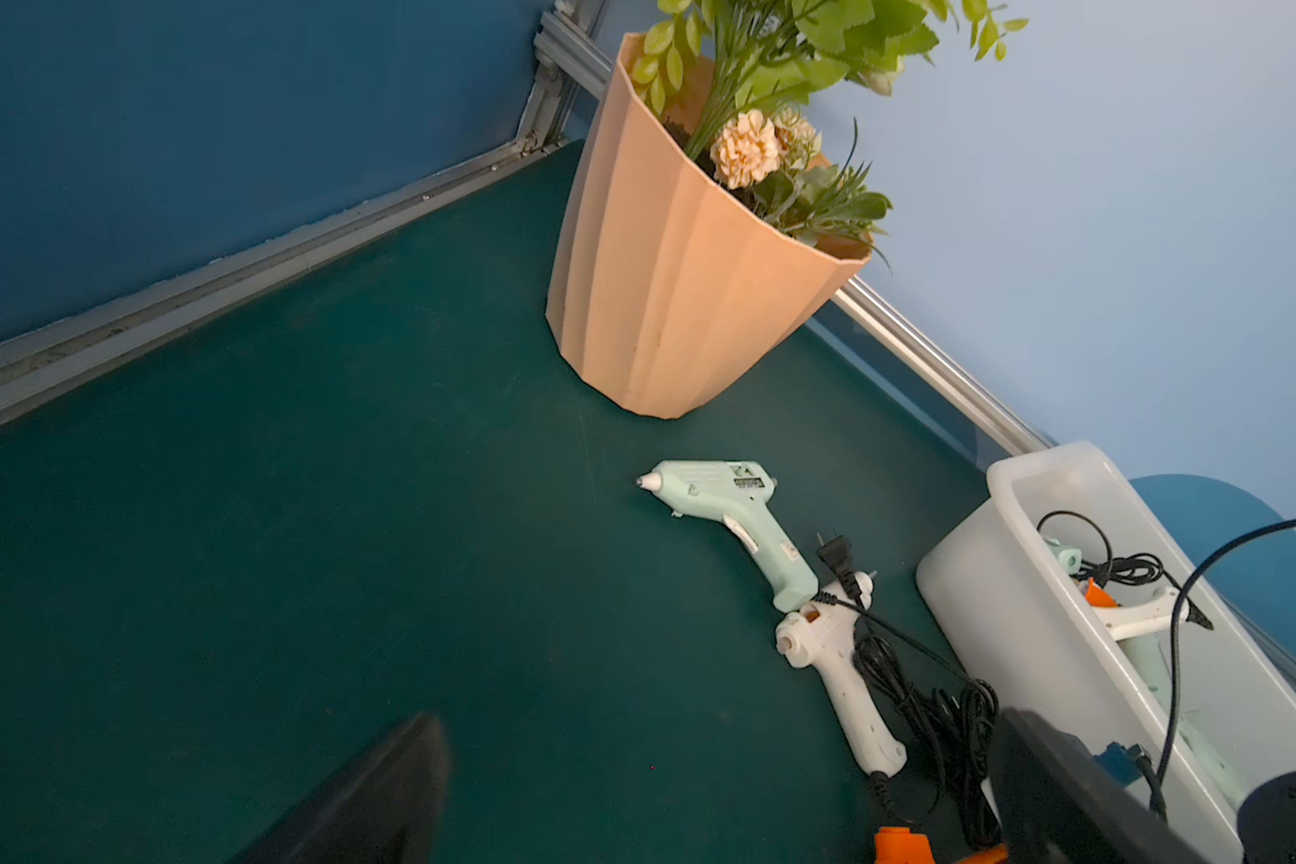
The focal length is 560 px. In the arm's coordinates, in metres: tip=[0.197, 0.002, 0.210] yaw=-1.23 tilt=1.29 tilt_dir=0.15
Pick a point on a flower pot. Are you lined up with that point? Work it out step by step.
Flower pot: at (682, 285)
Going straight down, the gripper lands: below the picture
Error right in the picture: about 0.025 m
Error up in the picture: about 0.234 m
Picture right, in the arm's axes = (cos(yaw), sin(yaw)) = (cos(-1.23), sin(-1.23)) = (0.334, -0.942)
Picture up, in the arm's axes = (-sin(yaw), cos(yaw)) = (0.942, 0.334)
Move = error right * picture right + error up * picture up = 0.025 * (0.334, -0.942) + 0.234 * (0.942, 0.334) = (0.229, 0.055) m
Target = tip + move = (0.197, 0.002) + (0.229, 0.055) = (0.426, 0.057) m
Distance to move = sqrt(0.229^2 + 0.055^2) = 0.236 m
Lined up (within 0.02 m)? 0.236 >= 0.02, so no
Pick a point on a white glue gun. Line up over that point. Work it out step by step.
White glue gun: at (815, 632)
Going straight down, the gripper lands: below the picture
Error right in the picture: about 0.183 m
Error up in the picture: about 0.119 m
Picture right, in the arm's axes = (cos(yaw), sin(yaw)) = (cos(-1.23), sin(-1.23)) = (0.334, -0.942)
Picture up, in the arm's axes = (-sin(yaw), cos(yaw)) = (0.942, 0.334)
Move = error right * picture right + error up * picture up = 0.183 * (0.334, -0.942) + 0.119 * (0.942, 0.334) = (0.173, -0.133) m
Target = tip + move = (0.197, 0.002) + (0.173, -0.133) = (0.370, -0.131) m
Distance to move = sqrt(0.173^2 + (-0.133)^2) = 0.218 m
Lined up before moving (within 0.02 m)? 0.218 >= 0.02, so no
